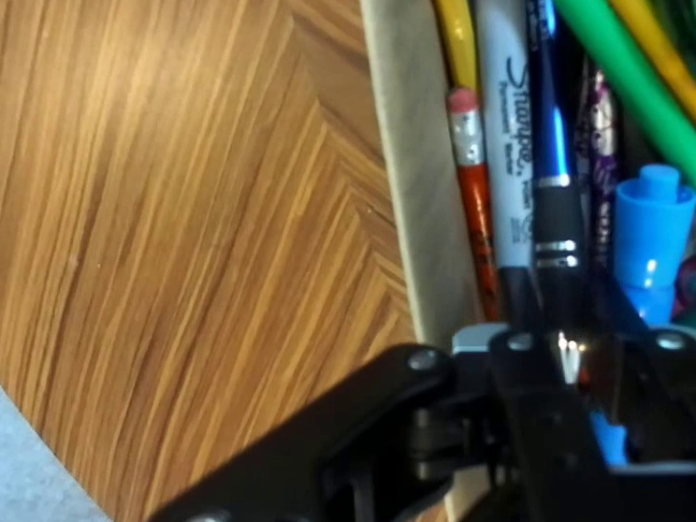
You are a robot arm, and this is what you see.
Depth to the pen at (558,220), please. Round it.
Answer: 16cm.
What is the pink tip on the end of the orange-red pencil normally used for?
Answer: Erasing pencil marks
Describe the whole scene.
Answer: A container full of writing tools, including a pencil, a Sharpie and other colorful items, sits at the right on a brown wood-grain surface. Black gripper parts reach in from the bottom of the picture, over the container's edge. A patch of light blue-grey shows in the bottom left corner beyond the surface.
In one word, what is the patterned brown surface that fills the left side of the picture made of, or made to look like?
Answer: Wood
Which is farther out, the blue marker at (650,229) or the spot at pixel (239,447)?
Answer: The spot at pixel (239,447).
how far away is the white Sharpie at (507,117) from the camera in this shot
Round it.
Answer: 16cm.
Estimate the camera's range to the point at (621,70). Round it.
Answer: 15cm.
